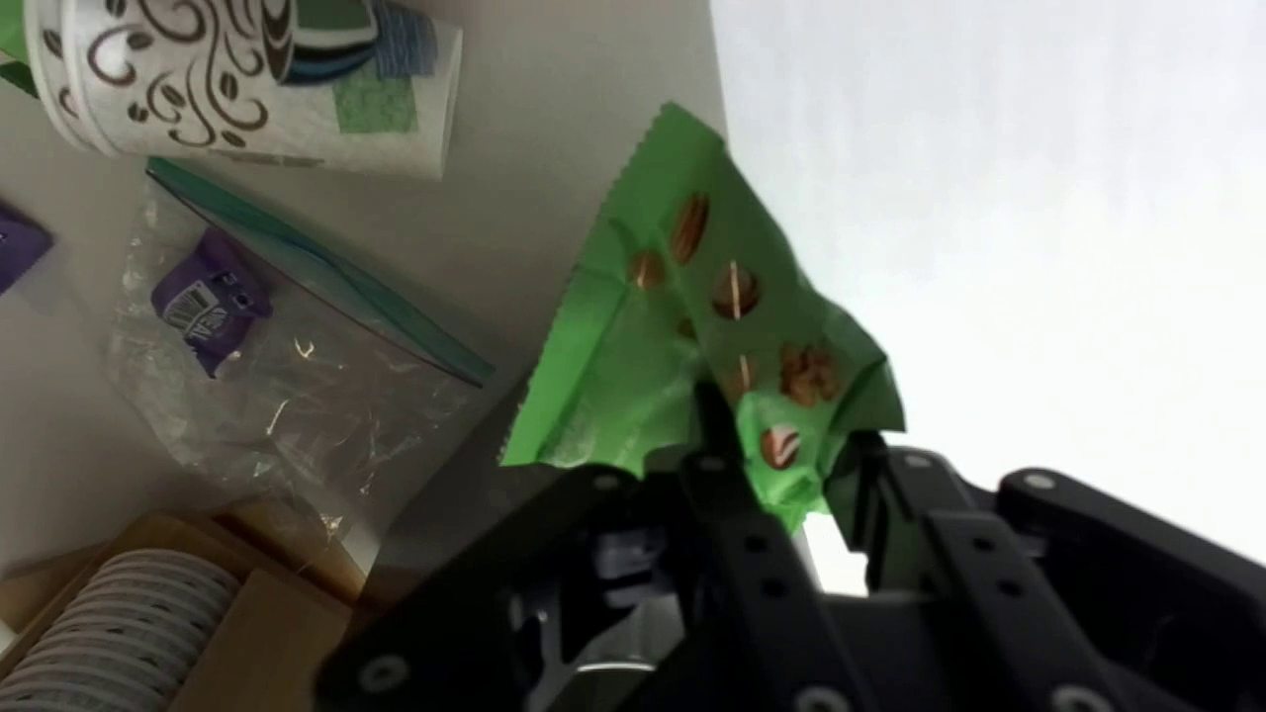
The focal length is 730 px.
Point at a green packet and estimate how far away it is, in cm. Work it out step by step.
Position in the image: (643, 331)
Opposite edges: (571, 278), (902, 407)
Size in pixels = √((902 − 571)² + (407 − 278)²) = 355 px
Physical size ≈ 7.8 cm
Depth = focal length × physical size ÷ size in pixels = 730 × 7.8 ÷ 355 = 16.0 cm
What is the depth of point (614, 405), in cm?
17.5
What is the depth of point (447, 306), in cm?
36.3
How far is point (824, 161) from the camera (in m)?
0.330
